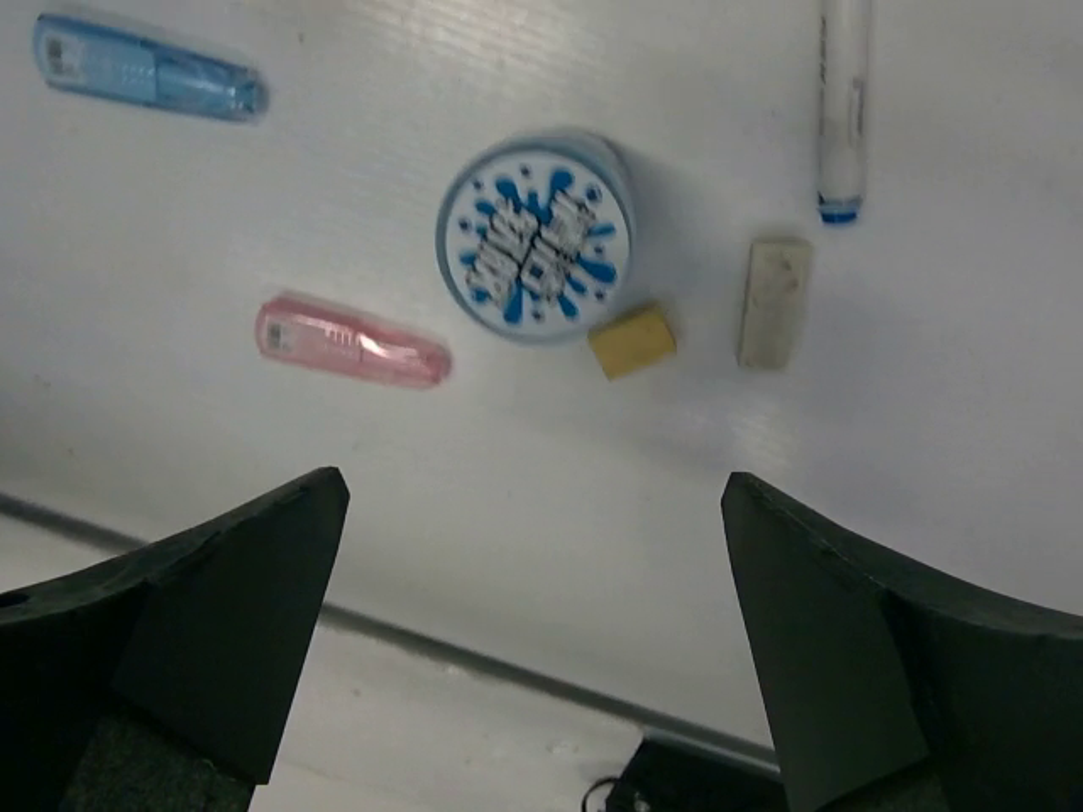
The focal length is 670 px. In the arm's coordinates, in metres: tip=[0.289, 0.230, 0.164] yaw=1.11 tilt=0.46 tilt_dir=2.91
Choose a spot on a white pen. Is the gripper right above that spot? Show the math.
White pen: at (836, 185)
Spot straight below the gripper: (585, 304)
Gap right in the picture: about 0.092 m
Gap up in the picture: about 0.053 m
Picture right, in the arm's axes = (cos(yaw), sin(yaw)) = (cos(1.11), sin(1.11)) = (0.445, 0.896)
Picture up, in the arm's axes = (-sin(yaw), cos(yaw)) = (-0.896, 0.445)
Move = gap right * picture right + gap up * picture up = 0.092 * (0.445, 0.896) + 0.053 * (-0.896, 0.445) = (-0.007, 0.106) m
Goal = tip + move = (0.289, 0.230) + (-0.007, 0.106) = (0.282, 0.336) m
Length of the move = sqrt((-0.007)^2 + 0.106^2) = 0.106 m
Lined up (within 0.02 m)? 0.106 >= 0.02, so no
